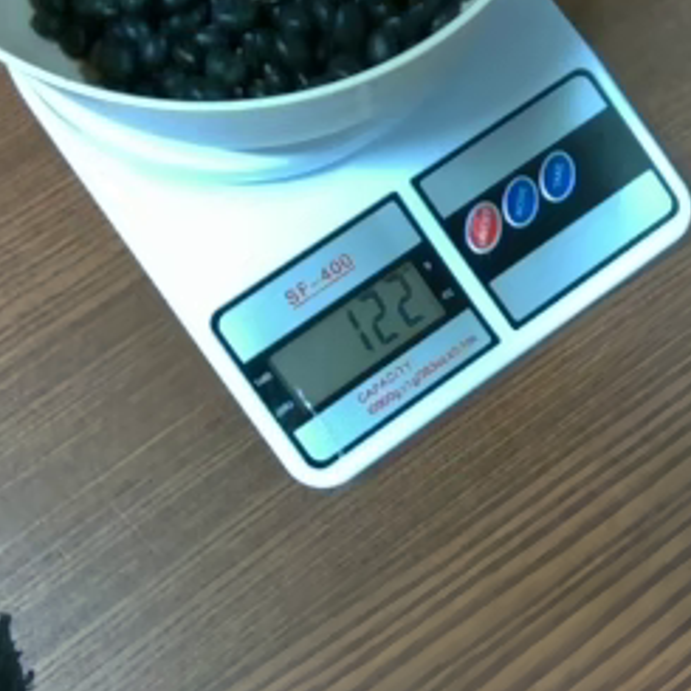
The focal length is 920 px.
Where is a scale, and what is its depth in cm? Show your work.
Position in the image: (370, 280)
Edge pixels: (164, 293), (560, 14)
Size in pixels = sqrt((560 - 164)**2 + (293 - 14)**2) = 484 px
Actual size ~ 14.9 cm
Distance from the camera = focal length * actual size / size in pixels = 920 * 14.9 / 484 = 28.3 cm
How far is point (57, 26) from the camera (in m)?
0.243
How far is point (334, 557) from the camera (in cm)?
27.9
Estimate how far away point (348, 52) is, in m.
0.240
